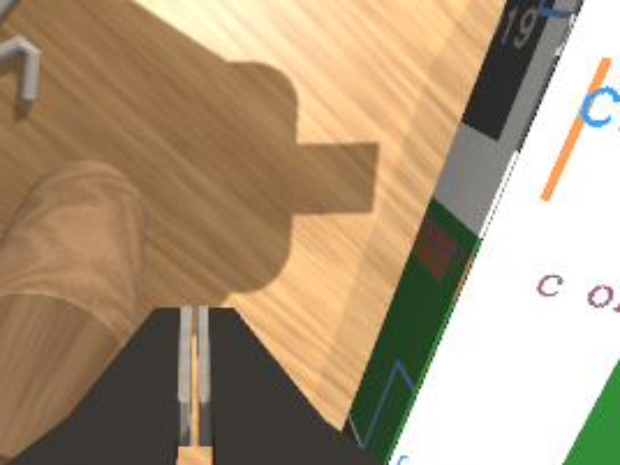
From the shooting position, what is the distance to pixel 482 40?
0.667 feet

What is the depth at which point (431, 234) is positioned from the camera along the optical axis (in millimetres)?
215

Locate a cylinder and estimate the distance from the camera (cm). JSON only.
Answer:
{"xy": [45, 308], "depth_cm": 11.6}

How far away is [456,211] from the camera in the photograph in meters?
0.203

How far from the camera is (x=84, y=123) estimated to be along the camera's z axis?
0.614 ft

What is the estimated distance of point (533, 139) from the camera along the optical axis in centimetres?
18.0
